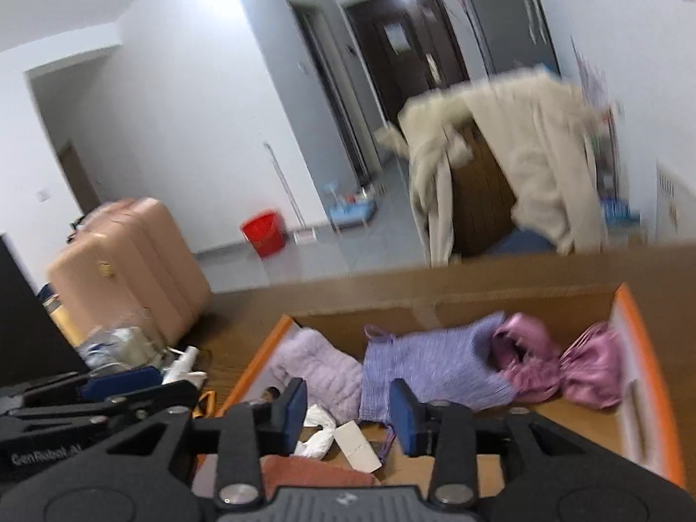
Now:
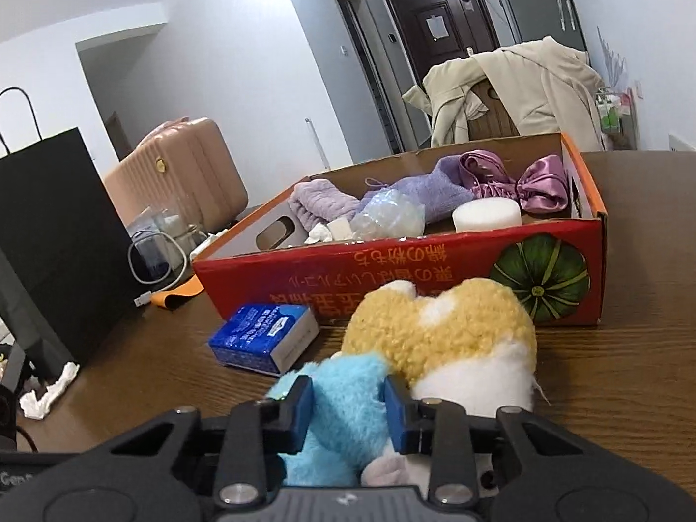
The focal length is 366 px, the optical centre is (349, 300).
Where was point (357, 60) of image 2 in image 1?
[315, 76]
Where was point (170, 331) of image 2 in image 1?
hidden
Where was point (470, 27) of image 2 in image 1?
[432, 37]
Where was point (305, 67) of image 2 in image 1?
[263, 89]
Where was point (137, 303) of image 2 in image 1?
hidden
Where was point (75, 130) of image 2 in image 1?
[1, 238]
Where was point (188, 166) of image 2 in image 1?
[139, 271]
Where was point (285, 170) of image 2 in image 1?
[247, 201]
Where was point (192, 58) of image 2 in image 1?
[145, 82]
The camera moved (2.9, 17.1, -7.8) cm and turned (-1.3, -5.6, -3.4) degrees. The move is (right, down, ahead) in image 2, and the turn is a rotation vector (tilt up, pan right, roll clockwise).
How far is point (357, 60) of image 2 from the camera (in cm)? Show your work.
In image 1: (315, 76)
Lens distortion: too large to triangulate
Depth ≈ 286.9 cm
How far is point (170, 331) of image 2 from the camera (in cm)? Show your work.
In image 1: hidden, so can't triangulate
Depth ≈ 38.5 cm
